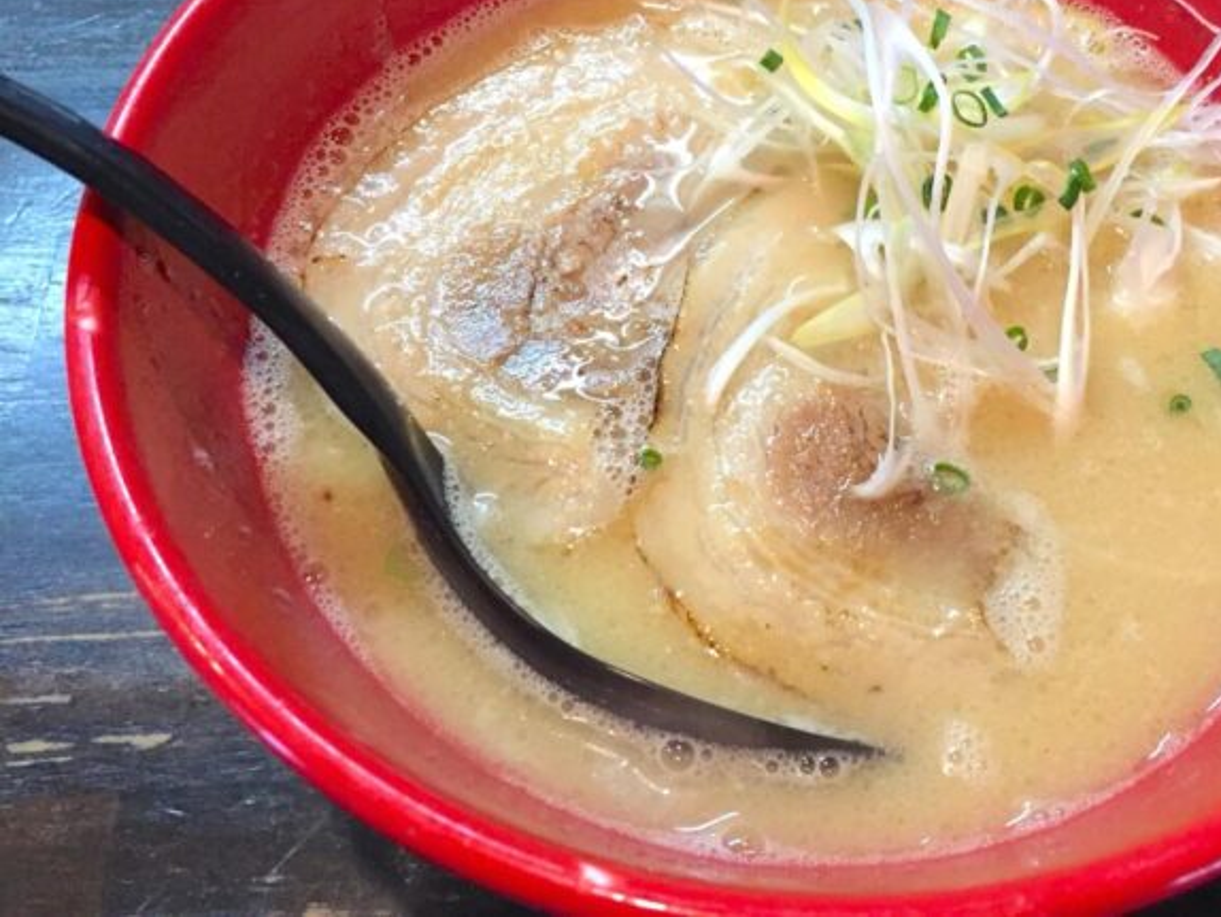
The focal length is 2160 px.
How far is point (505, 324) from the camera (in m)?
0.306
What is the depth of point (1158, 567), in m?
0.292
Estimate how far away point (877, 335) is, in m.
0.305
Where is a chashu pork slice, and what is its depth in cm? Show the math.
Position in the image: (805, 515)
Opposite edges: (690, 273), (941, 694)
Span in pixels = sqrt((941 - 690)**2 + (694 - 273)**2) = 490 px
Actual span ~ 6.6 cm
Depth = focal length * actual span / span in pixels = 2160 * 6.6 / 490 = 29.1 cm
